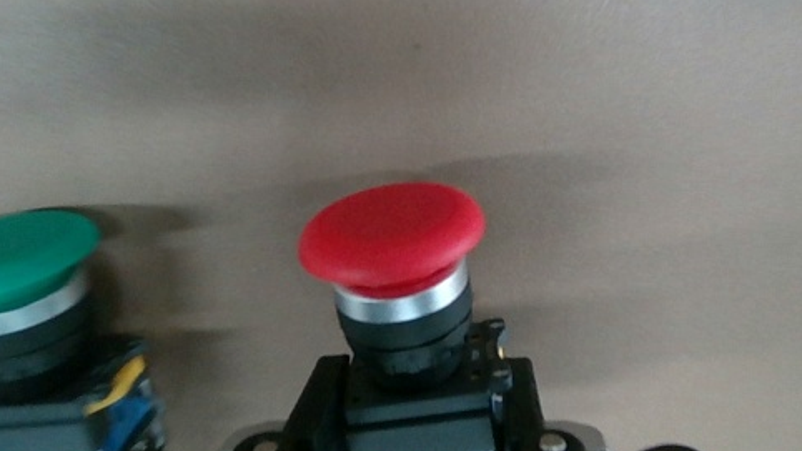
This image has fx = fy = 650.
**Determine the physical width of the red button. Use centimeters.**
3.9 cm

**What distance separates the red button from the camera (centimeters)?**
13.4 cm

